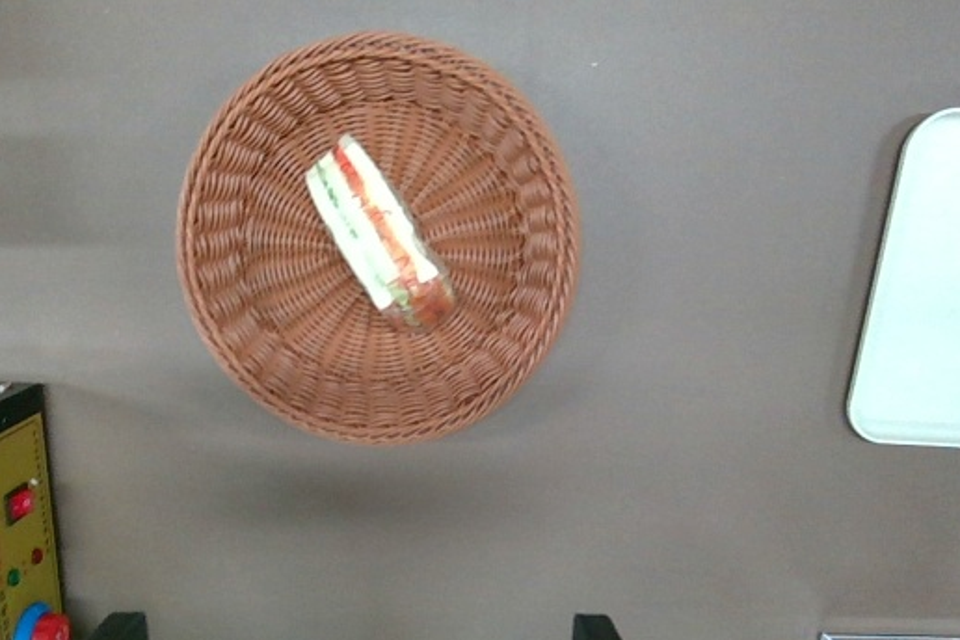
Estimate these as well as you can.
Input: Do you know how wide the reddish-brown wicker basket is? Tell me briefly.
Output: About 29.1 cm.
